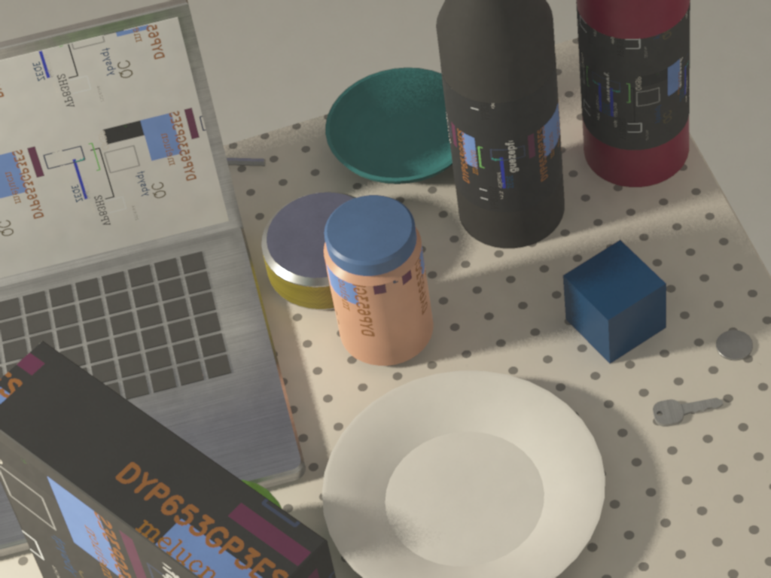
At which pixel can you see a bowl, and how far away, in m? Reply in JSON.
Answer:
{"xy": [391, 126], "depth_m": 1.612}

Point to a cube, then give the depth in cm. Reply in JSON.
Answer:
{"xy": [615, 301], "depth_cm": 143.5}

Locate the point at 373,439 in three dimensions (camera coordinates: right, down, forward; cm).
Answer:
(-0.8, 9.8, 143.1)

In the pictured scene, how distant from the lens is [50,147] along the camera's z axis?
57.95 inches

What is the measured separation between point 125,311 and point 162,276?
3.7 centimetres

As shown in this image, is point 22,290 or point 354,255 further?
point 22,290

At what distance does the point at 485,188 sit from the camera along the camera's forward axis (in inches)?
58.60

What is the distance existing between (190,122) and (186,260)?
4.34 inches

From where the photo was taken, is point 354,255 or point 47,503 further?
point 354,255

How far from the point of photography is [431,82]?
1612mm

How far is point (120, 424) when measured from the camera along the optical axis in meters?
1.10

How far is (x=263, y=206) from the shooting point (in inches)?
62.31

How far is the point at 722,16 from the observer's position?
269.3cm

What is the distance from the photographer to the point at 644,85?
4.837 feet

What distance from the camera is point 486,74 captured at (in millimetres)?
1397

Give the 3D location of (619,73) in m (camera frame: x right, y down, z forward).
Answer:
(0.157, -0.145, 1.468)

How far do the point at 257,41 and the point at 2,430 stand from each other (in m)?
1.69

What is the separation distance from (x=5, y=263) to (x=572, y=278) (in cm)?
39.9

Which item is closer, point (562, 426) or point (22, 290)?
point (562, 426)
